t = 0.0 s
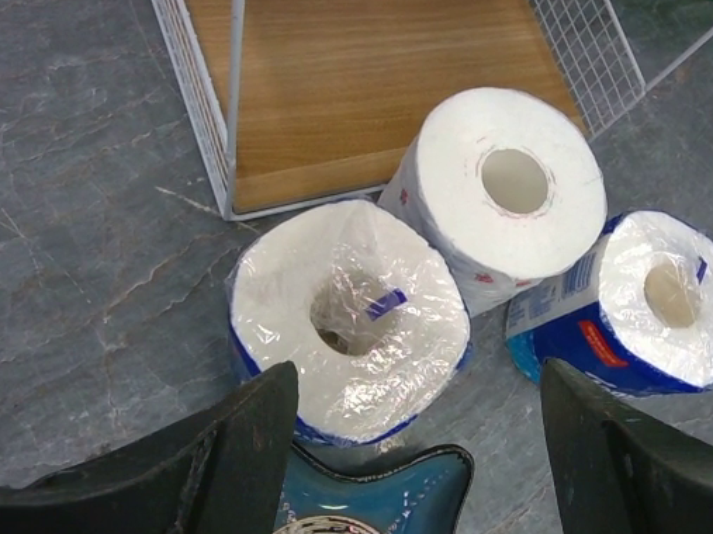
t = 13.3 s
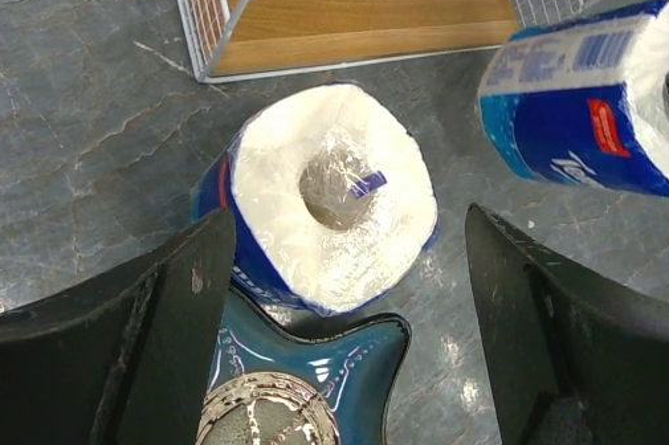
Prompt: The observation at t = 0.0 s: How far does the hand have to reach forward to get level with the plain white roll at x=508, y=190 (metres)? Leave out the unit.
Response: 0.154

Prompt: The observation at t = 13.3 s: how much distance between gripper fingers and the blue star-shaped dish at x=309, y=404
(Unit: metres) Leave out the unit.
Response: 0.222

